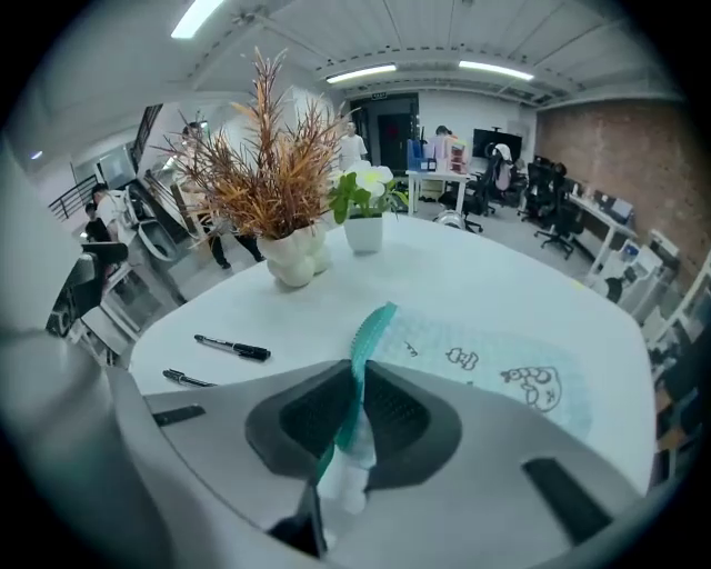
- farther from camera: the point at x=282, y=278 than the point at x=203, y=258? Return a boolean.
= False
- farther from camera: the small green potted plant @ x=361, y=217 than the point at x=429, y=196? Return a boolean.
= False
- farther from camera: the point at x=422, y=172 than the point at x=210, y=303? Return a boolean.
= True
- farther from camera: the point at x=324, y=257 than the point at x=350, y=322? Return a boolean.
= True
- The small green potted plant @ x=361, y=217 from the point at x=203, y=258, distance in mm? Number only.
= 3527
